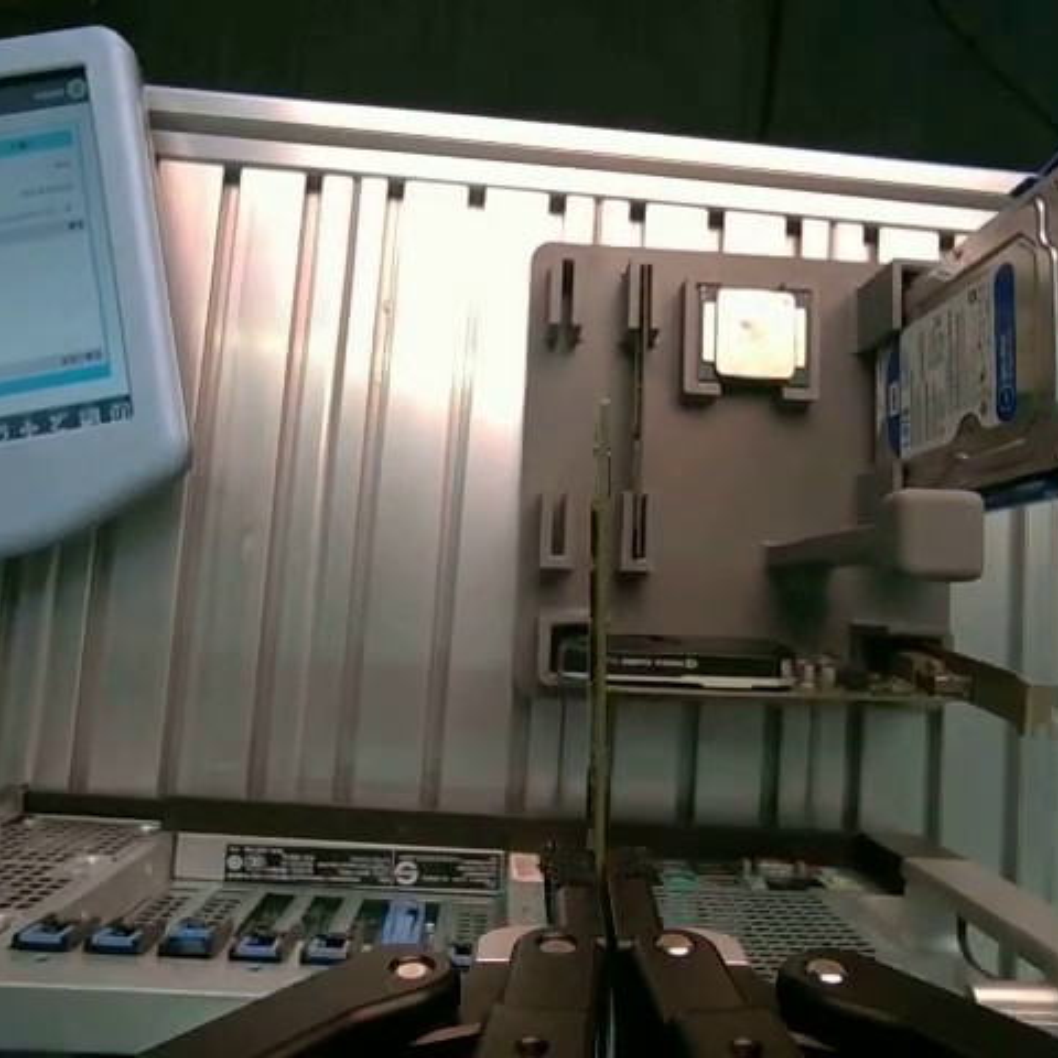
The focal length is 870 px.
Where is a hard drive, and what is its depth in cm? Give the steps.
Pixel: (1006, 386)
Edge pixels: (1003, 210), (1011, 487)
Size in the image = √((1011 − 1003)² + (487 − 210)²) = 277 px
Physical size ≈ 10.3 cm
Depth = focal length × physical size ÷ size in the image = 870 × 10.3 ÷ 277 = 32.4 cm
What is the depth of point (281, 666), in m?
0.40
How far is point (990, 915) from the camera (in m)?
0.29
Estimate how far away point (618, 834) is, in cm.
39.0
